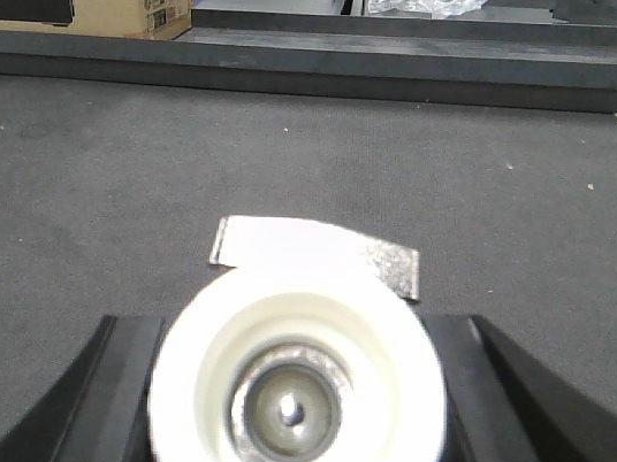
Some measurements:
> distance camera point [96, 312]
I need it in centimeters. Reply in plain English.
In camera coordinates, point [96, 312] has a depth of 54.9 centimeters.
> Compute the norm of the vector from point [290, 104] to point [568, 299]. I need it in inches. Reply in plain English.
The distance from point [290, 104] to point [568, 299] is 20.4 inches.
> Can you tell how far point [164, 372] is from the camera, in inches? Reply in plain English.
Looking through the camera, point [164, 372] is about 3.5 inches away.
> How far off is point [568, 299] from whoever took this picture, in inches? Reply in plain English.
Point [568, 299] lies at roughly 22.7 inches from the camera.
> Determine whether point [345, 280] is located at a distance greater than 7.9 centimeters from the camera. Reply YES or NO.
YES
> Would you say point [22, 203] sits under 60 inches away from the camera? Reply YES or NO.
YES
